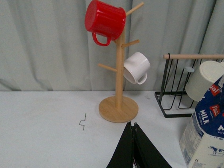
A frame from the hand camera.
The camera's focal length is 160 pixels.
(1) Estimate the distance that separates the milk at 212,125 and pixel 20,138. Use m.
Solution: ~0.439 metres
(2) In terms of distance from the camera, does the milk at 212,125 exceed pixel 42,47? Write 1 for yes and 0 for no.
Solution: 0
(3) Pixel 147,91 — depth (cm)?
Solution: ~60.8 centimetres
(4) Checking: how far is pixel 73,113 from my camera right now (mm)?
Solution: ~494 millimetres
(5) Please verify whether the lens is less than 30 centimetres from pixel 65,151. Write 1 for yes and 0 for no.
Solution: 0
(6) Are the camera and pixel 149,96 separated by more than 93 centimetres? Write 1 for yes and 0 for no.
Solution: 0
